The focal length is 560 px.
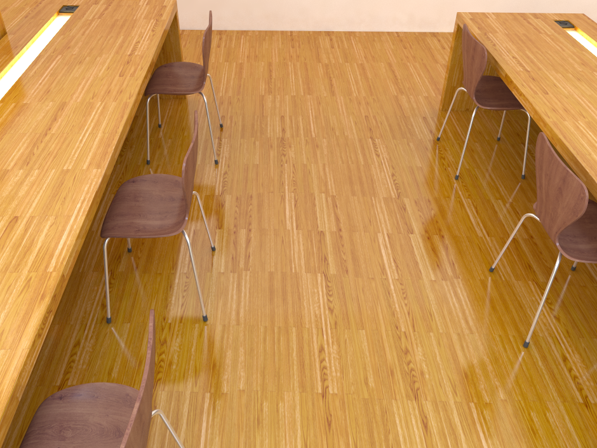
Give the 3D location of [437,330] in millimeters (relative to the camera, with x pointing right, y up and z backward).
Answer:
(530, -403, -2132)

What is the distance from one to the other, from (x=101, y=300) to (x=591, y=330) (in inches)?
75.0

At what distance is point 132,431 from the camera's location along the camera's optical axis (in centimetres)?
103

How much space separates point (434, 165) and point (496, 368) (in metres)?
1.36

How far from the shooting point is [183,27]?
464 cm

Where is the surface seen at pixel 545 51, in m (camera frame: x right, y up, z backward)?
(1.24, 0.86, -2.79)

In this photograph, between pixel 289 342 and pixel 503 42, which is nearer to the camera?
pixel 289 342

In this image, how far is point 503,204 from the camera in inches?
110

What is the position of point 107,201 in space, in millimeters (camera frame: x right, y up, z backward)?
(-925, 111, -2748)

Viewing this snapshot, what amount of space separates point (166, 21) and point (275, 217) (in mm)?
1249

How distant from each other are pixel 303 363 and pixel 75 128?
1.19 meters

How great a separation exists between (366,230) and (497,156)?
106 cm

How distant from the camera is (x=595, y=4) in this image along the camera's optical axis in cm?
465

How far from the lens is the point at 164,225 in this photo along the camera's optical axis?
2.01 meters

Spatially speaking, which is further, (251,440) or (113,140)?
(113,140)

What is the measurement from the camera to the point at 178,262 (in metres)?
2.41

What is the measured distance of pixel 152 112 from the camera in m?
3.48

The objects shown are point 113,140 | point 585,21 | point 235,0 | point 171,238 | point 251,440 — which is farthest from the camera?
point 235,0

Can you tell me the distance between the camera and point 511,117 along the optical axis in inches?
139

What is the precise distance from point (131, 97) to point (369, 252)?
3.91 feet

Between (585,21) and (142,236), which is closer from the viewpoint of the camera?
(142,236)

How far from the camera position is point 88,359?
2.00m

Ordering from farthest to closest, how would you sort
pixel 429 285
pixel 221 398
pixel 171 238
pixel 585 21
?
pixel 585 21, pixel 171 238, pixel 429 285, pixel 221 398
